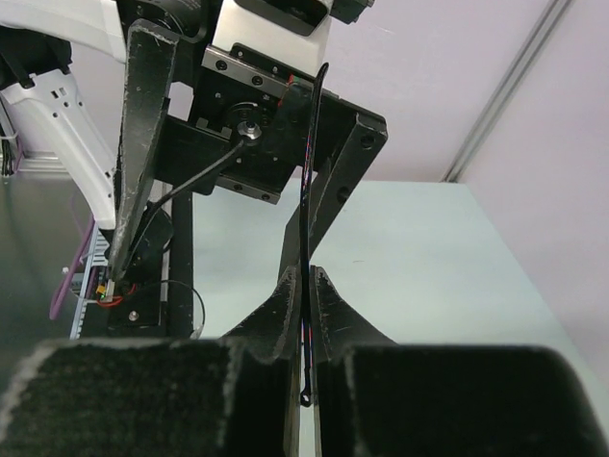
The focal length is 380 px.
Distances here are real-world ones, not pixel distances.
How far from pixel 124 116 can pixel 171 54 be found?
1.55 inches

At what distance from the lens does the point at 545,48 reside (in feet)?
2.528

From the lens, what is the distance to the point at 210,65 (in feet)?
0.660

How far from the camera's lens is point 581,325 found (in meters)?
0.694

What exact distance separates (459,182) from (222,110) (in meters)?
0.927

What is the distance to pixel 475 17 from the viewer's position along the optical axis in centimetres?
73.6

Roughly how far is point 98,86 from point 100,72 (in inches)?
1.11

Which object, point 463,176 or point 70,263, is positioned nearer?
point 70,263

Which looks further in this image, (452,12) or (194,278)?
(452,12)

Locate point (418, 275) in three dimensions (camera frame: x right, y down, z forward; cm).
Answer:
(22.9, 9.4, 75.0)

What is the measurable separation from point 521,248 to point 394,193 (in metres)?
0.307

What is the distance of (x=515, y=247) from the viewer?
843 mm

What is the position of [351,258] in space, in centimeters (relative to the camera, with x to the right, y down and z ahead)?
(9.3, 5.9, 74.5)

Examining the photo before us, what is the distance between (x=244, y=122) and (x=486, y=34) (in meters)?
0.752

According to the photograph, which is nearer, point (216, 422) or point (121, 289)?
point (216, 422)

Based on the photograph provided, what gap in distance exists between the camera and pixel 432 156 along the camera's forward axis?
0.985 m

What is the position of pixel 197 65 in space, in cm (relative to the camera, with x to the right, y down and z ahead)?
(-6.1, -9.3, 21.4)

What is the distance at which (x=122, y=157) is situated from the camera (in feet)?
0.629

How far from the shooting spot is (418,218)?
0.868 meters

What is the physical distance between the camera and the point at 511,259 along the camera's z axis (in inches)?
32.88

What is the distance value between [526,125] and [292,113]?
0.795 meters

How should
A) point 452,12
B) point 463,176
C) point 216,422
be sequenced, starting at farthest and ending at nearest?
1. point 463,176
2. point 452,12
3. point 216,422

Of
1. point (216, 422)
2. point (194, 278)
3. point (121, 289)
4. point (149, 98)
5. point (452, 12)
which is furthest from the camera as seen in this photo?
point (452, 12)
